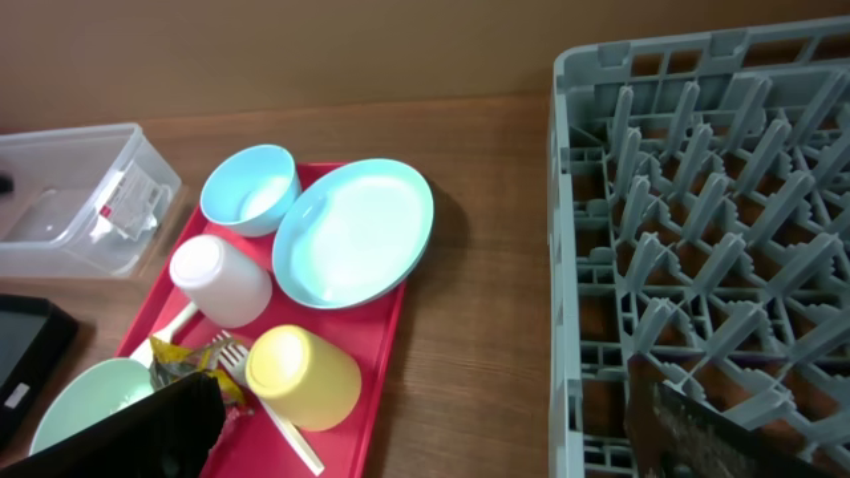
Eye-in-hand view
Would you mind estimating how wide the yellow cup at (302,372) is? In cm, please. 6.4
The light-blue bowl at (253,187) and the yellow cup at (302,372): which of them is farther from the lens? light-blue bowl
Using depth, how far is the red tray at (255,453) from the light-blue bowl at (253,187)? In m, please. 0.311
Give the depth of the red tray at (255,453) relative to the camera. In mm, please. 370
